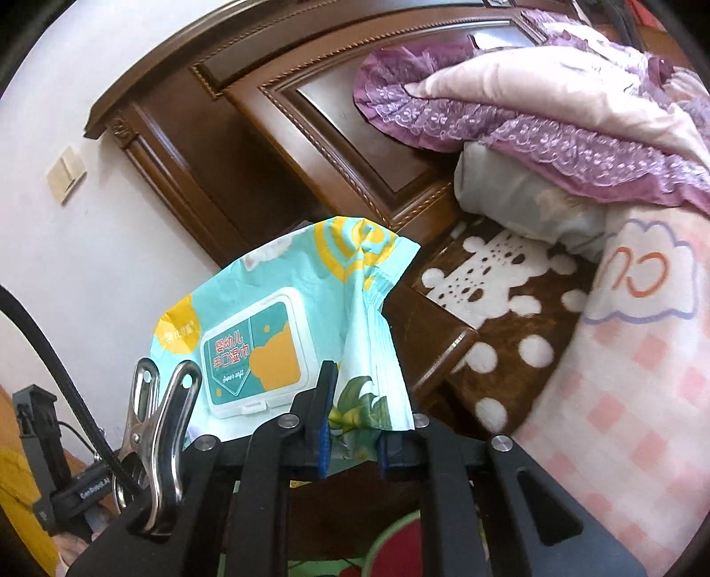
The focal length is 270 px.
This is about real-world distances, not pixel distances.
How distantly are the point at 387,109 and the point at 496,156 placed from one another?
0.510ft

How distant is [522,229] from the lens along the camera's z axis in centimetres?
23.6

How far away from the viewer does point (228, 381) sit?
0.478 feet

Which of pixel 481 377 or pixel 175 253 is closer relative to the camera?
pixel 481 377

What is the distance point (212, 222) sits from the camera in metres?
0.39

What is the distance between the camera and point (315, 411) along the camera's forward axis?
8.3 centimetres

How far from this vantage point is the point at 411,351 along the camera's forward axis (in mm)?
175

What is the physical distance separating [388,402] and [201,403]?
13.5cm

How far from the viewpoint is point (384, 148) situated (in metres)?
0.30

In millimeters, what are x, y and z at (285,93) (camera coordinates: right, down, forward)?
(-90, -266, 275)

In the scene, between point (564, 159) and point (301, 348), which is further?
point (564, 159)

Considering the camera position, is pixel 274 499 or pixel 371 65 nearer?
pixel 274 499

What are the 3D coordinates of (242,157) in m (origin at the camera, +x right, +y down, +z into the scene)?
(-0.180, -0.225, 0.371)

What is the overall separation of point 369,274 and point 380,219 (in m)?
0.19

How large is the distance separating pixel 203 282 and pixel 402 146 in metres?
0.40

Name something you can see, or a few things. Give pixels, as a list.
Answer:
- bed [621,355]

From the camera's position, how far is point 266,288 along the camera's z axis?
0.16m

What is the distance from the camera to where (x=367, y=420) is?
0.08 meters
